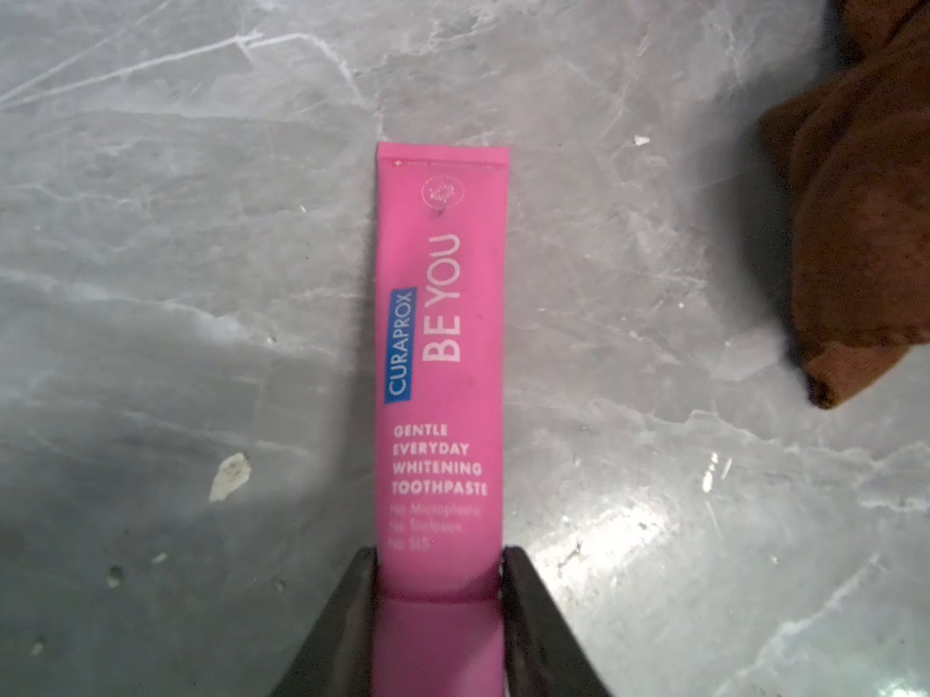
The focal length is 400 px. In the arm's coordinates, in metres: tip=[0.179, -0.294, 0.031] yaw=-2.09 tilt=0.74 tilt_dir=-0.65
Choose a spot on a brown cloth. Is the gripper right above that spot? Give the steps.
Brown cloth: pixel (906, 148)
Spot straight below the gripper: (448, 566)
Gap right in the image ≈ 0.122 m
Gap up in the image ≈ 0.099 m
Image right, in the arm's axes = (cos(yaw), sin(yaw)) = (cos(-2.09), sin(-2.09)) = (-0.496, -0.868)
Image up, in the arm's axes = (-sin(yaw), cos(yaw)) = (0.868, -0.496)
Move = gap right × image right + gap up × image up = 0.122 × (-0.496, -0.868) + 0.099 × (0.868, -0.496) = (0.025, -0.155) m
Goal = tip + move = (0.179, -0.294) + (0.025, -0.155) = (0.204, -0.449) m
Length of the move = √(0.025² + (-0.155)²) = 0.157 m
Lined up (within 0.02 m)? 0.157 ≥ 0.02, so no
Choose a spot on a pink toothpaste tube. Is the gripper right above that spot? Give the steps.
Pink toothpaste tube: pixel (442, 189)
Spot straight below the gripper: (448, 566)
Gap right in the image ≈ -0.002 m
Gap up in the image ≈ 0.096 m
Image right, in the arm's axes = (cos(yaw), sin(yaw)) = (cos(-2.09), sin(-2.09)) = (-0.496, -0.868)
Image up, in the arm's axes = (-sin(yaw), cos(yaw)) = (0.868, -0.496)
Move = gap right × image right + gap up × image up = -0.002 × (-0.496, -0.868) + 0.096 × (0.868, -0.496) = (0.084, -0.046) m
Goal = tip + move = (0.179, -0.294) + (0.084, -0.046) = (0.263, -0.340) m
Length of the move = √(0.084² + (-0.046)²) = 0.096 m
Lined up (within 0.02 m)? 0.096 ≥ 0.02, so no
